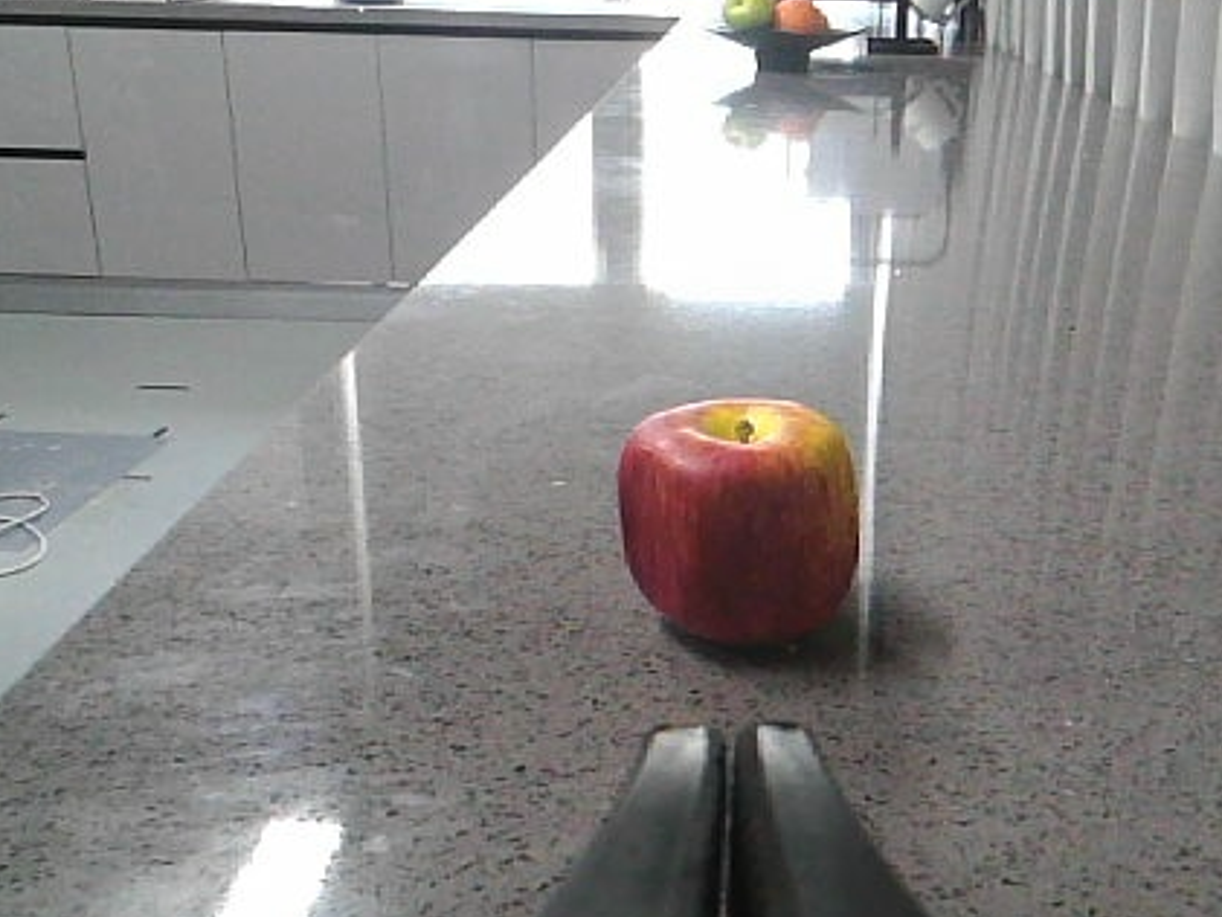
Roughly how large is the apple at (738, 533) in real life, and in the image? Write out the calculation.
True size ≈ 7.4 cm
Edge pixels: (738, 399), (738, 642)
Apparent size = 642 - 399 = 243 px
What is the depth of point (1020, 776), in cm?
35.6
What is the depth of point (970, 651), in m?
0.419
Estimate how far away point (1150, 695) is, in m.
0.397
